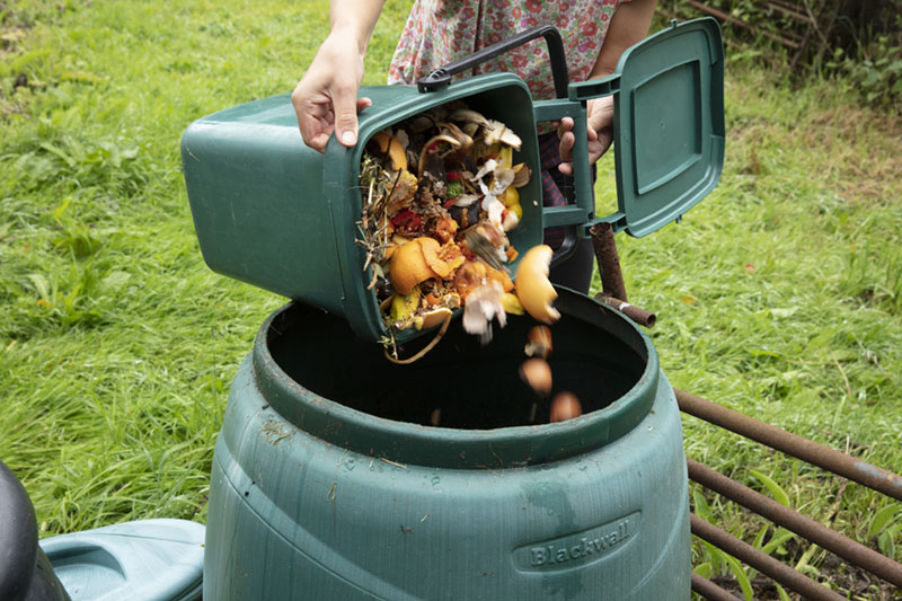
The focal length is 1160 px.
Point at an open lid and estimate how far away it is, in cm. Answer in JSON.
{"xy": [665, 123], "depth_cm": 115.2}
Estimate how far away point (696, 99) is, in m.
1.190
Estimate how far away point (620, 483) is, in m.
0.861
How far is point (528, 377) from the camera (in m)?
1.140
